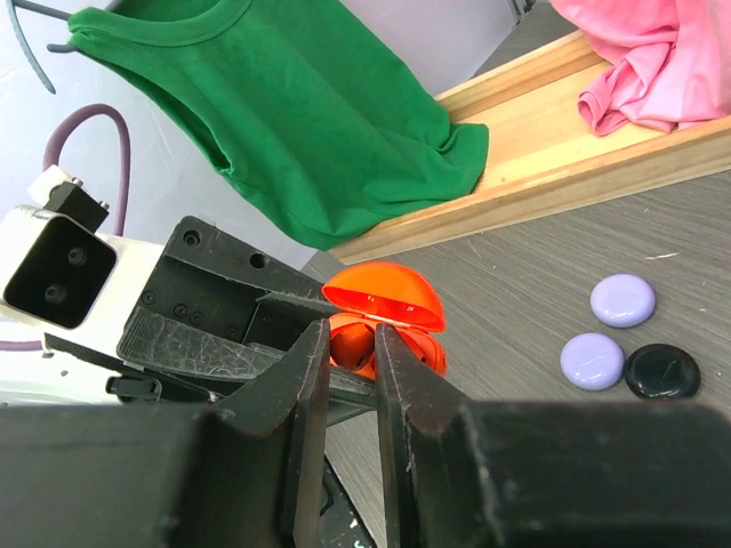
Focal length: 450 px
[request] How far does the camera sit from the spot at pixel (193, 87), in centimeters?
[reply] Looking through the camera, the spot at pixel (193, 87) is about 44.4 centimeters away.
